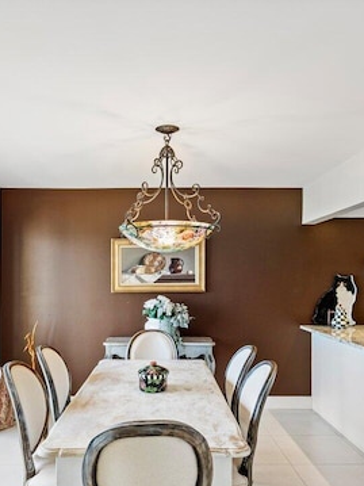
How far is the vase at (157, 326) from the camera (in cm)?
453.5
